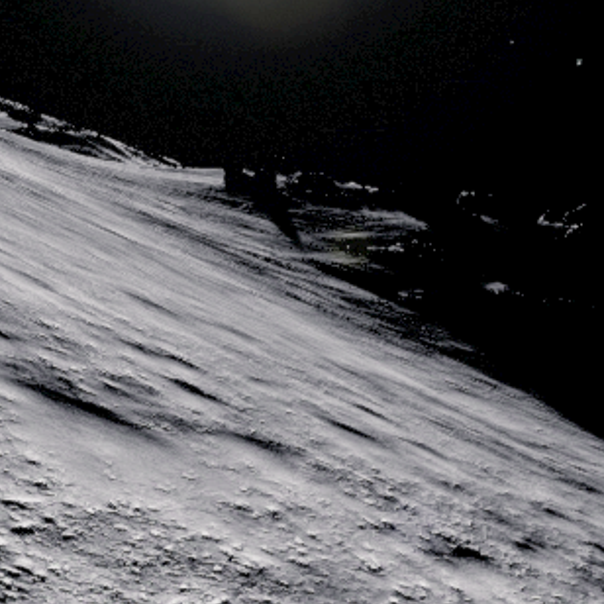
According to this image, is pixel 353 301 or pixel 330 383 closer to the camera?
pixel 330 383

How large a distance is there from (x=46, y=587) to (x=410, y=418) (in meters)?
9.24

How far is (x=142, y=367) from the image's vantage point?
6733 mm

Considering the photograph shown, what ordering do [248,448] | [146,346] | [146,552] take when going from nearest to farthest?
1. [146,552]
2. [248,448]
3. [146,346]

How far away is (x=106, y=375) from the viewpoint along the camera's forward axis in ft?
19.6

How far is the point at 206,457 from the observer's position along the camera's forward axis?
501 cm

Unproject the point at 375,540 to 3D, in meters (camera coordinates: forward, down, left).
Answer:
(4.80, 1.92, -0.60)

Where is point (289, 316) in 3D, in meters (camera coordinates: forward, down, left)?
(17.94, 0.52, 0.26)

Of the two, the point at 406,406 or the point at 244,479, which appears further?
the point at 406,406

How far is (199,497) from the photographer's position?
166 inches

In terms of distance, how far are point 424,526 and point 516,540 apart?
1.59m

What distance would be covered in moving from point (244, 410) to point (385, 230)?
120 feet

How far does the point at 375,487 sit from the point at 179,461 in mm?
2399

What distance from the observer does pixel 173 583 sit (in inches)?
122

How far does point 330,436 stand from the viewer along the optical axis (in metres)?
7.51

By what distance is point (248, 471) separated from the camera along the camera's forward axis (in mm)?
5104

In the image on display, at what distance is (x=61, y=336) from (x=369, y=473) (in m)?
3.42

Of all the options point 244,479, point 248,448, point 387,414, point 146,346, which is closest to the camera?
point 244,479

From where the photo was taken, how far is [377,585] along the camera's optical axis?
401 cm

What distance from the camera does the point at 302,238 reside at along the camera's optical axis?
1486 inches

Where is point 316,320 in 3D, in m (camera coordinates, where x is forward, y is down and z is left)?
(19.55, 0.69, -0.56)

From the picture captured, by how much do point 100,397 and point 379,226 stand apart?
129ft

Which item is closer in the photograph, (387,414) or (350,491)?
(350,491)
